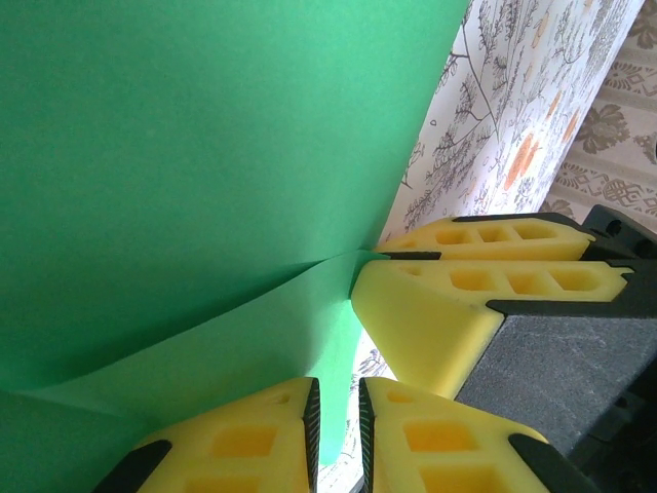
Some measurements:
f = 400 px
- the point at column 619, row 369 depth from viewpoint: 8 cm.
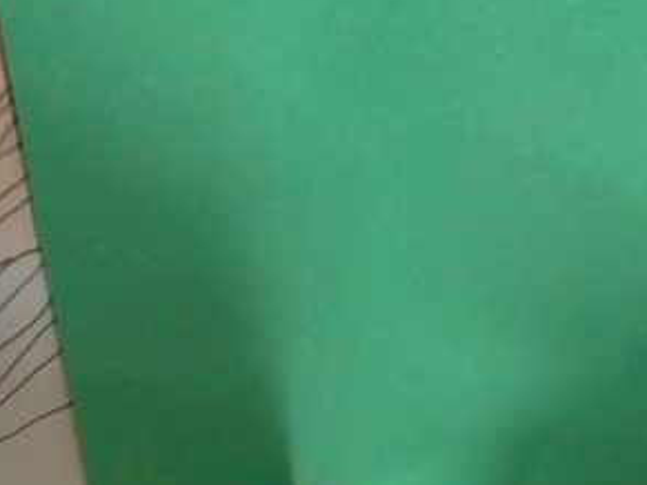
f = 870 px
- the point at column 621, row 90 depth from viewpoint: 10 cm.
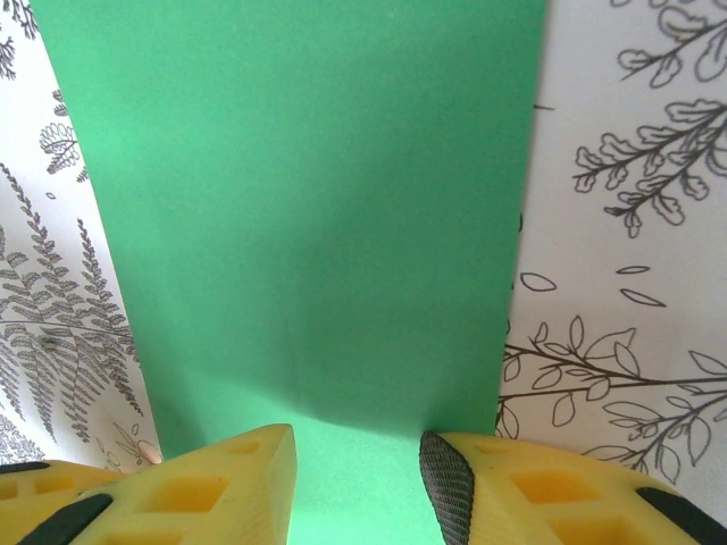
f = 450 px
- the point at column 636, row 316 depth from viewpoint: 6 cm.
